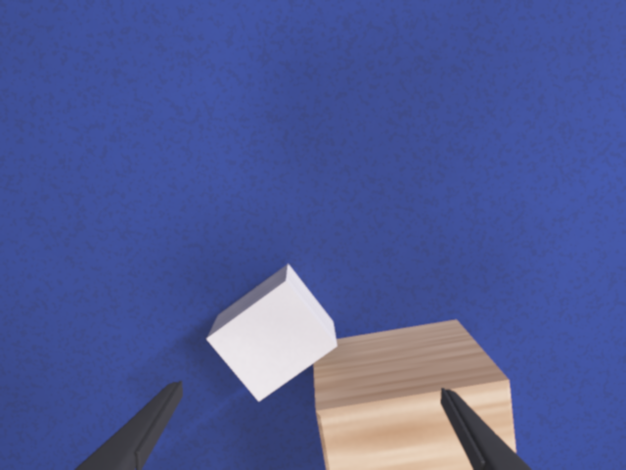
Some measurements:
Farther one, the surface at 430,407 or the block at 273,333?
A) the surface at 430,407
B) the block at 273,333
B) the block at 273,333
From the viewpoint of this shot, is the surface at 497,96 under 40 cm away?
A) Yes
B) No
A) Yes
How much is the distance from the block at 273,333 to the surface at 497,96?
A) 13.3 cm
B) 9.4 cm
A) 13.3 cm
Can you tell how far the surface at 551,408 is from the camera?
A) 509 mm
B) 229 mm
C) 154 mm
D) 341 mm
B) 229 mm
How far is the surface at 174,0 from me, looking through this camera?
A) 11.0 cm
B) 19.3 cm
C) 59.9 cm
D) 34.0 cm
B) 19.3 cm
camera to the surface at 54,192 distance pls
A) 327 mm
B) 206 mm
B) 206 mm
